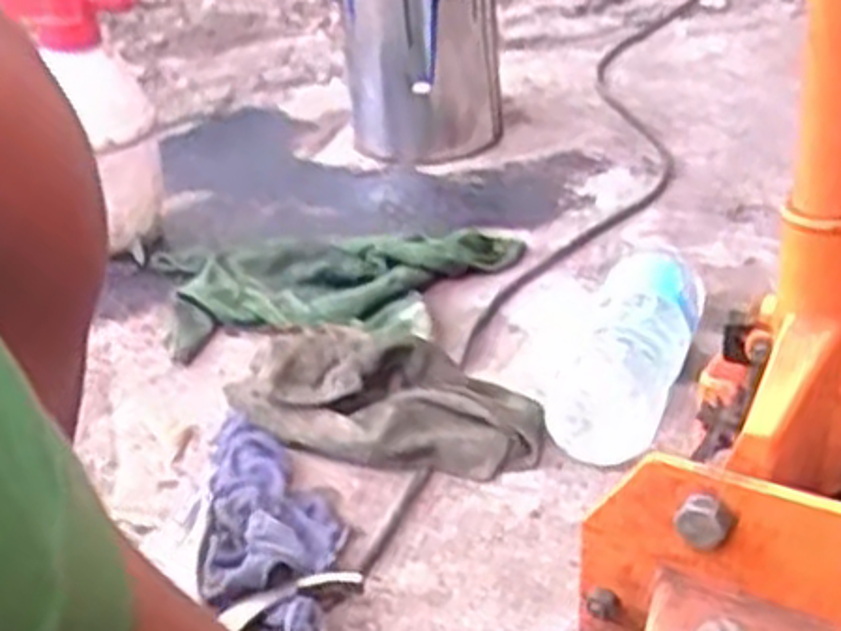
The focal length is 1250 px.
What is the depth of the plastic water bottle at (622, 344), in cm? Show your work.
Endpoints: (669, 248), (579, 464)
Real span ≈ 17.6 cm
Span in the image = √((669 − 579)² + (464 − 248)²) = 234 px
Depth = focal length × real span / span in the image = 1250 × 17.6 / 234 = 94.0 cm
